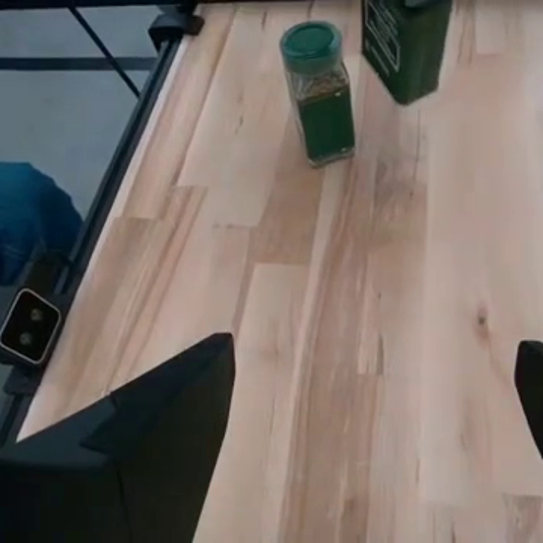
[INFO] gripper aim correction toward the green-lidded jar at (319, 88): 2.1cm to the left, then 5.8cm up
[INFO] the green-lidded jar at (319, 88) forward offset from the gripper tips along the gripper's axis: 28.6cm
